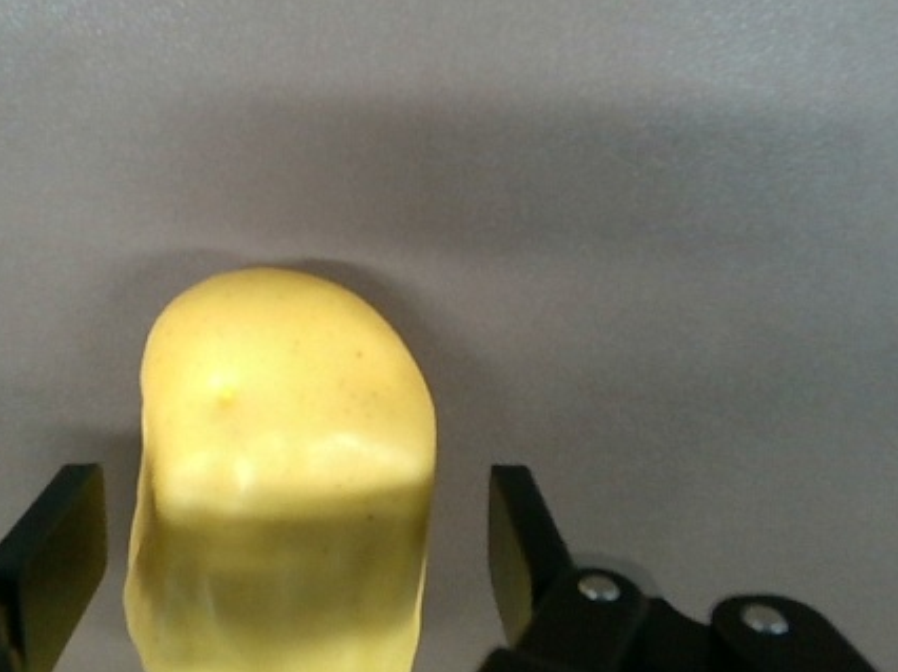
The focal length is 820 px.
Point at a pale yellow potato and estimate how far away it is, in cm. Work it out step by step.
Pixel: (287, 416)
Edge pixels: (139, 488), (429, 510)
Apparent span = sqrt((429 - 139)^2 + (510 - 488)^2) = 291 px
Physical span ≈ 4.8 cm
Depth = focal length * physical span / apparent span = 820 * 4.8 / 291 = 13.5 cm
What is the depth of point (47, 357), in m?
0.169
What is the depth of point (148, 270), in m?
0.166
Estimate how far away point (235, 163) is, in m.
0.163
